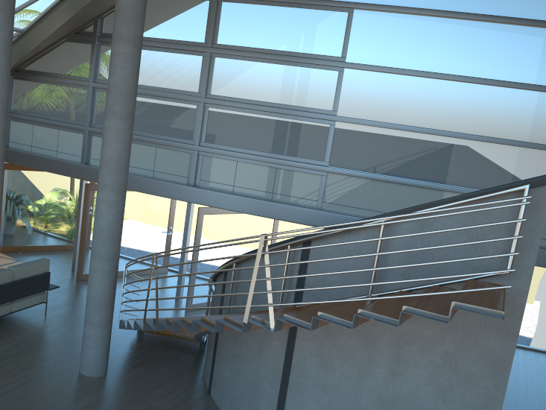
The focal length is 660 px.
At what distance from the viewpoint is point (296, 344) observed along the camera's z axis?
7.09 meters

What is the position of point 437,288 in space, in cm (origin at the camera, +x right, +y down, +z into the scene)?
(143, 73, 583)

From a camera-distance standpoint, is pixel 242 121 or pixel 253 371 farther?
pixel 242 121

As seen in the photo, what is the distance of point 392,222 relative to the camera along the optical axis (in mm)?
4955

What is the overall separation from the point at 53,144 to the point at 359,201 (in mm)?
6568

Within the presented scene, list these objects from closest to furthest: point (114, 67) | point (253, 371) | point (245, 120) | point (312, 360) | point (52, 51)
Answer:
point (312, 360), point (253, 371), point (114, 67), point (245, 120), point (52, 51)

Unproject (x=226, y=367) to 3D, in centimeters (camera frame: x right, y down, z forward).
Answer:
(-59, 206, 827)

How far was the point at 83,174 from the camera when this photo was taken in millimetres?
12983

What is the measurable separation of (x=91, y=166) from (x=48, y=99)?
6.53 ft

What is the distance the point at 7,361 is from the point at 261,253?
5.01 m

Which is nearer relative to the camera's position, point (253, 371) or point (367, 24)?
point (253, 371)

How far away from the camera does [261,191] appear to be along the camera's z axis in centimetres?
1197

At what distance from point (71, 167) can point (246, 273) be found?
21.5ft

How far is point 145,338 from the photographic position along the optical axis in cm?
1045

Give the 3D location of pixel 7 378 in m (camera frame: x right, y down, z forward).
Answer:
(-3.43, 2.23, 8.26)

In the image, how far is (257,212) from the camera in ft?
38.5

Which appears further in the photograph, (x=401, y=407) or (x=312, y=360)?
(x=312, y=360)

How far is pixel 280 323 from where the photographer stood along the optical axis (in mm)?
5628

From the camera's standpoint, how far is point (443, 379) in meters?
6.16

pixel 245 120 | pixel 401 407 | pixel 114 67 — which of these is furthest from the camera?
pixel 245 120

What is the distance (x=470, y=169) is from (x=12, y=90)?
9604mm

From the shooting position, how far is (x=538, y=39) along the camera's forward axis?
35.2ft

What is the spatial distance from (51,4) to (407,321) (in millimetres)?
8694
